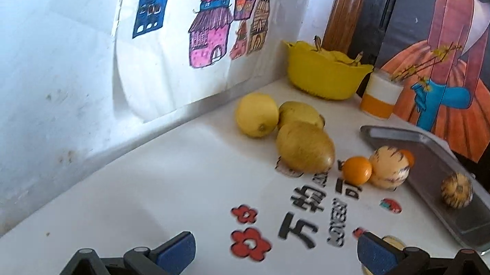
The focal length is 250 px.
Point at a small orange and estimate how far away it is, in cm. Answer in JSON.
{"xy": [357, 167], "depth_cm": 26.9}
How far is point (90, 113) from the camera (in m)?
0.15
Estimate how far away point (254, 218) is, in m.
0.20
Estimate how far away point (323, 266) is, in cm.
17.8
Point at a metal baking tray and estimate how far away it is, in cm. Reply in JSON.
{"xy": [479, 226], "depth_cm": 27.2}
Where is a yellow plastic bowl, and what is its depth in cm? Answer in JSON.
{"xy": [328, 78], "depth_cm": 48.0}
